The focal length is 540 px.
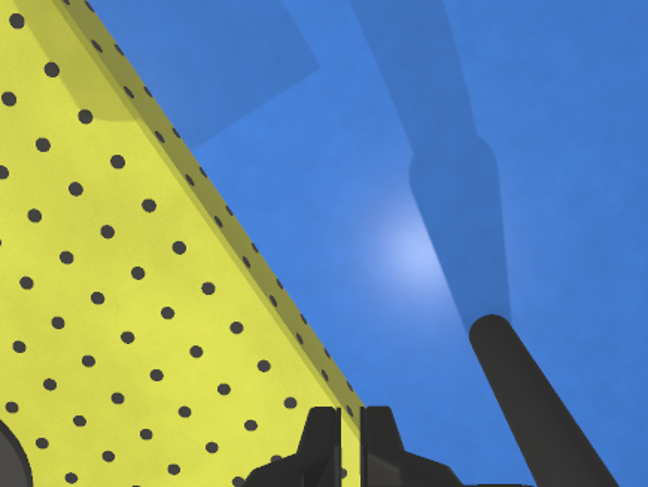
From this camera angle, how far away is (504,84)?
96.2 centimetres

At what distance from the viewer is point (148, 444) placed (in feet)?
0.784

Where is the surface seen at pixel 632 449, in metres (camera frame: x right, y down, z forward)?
(0.665, 0.440, 1.161)

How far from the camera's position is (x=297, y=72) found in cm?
97.5

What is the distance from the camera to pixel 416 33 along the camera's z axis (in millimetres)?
945

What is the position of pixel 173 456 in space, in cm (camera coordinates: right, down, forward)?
(-6.3, 8.9, 24.0)

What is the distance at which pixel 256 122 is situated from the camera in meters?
1.005

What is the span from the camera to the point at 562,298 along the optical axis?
1.073 m

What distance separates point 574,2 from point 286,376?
963 millimetres

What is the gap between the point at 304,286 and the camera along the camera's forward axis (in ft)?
3.585

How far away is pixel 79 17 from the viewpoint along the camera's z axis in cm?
20.0

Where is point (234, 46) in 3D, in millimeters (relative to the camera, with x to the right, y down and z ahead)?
(-162, -359, 969)

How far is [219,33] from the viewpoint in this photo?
96.3cm
